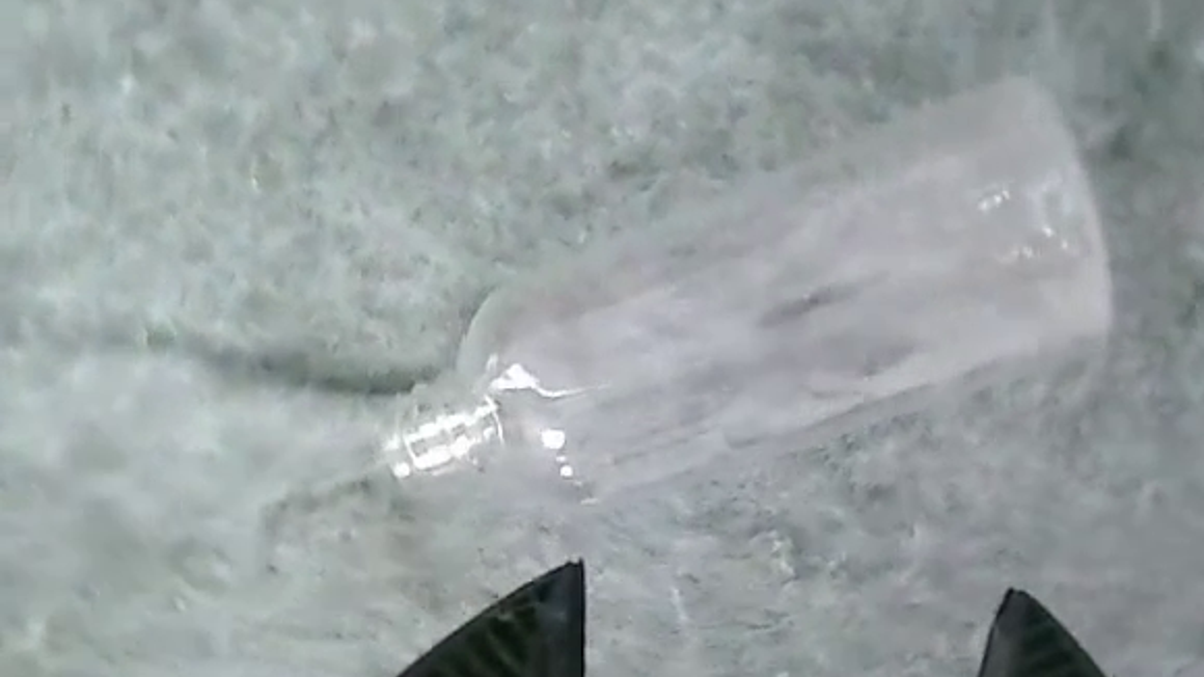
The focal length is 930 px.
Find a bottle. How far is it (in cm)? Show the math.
Pixel: (928, 256)
Endpoints: (381, 455), (1090, 194)
Size in pixels = sqrt((1090 - 381)^2 + (455 - 194)^2) = 756 px
Real size ≈ 13.8 cm
Distance = focal length * real size / size in pixels = 930 * 13.8 / 756 = 17.0 cm
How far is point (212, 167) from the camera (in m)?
0.16
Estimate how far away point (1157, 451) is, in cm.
18.2
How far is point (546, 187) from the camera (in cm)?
16.0
